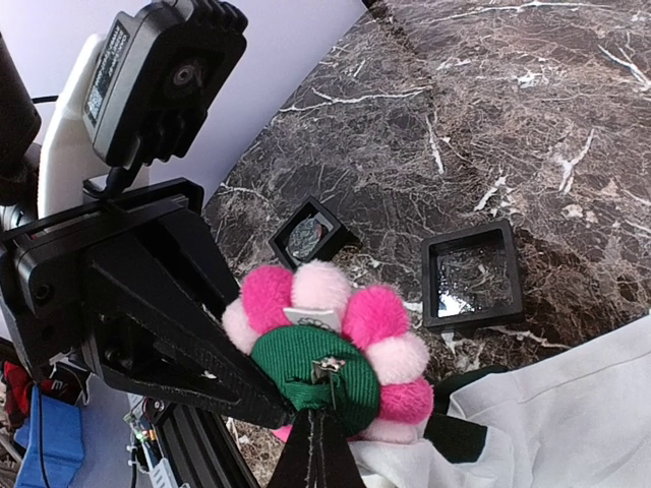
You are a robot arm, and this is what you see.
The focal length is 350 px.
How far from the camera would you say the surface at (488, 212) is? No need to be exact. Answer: 0.25 m
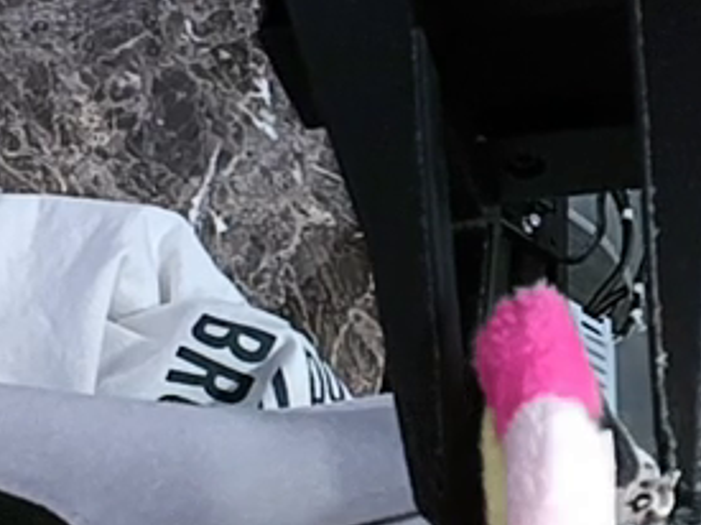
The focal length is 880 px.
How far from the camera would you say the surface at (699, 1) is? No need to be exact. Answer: 0.10 m
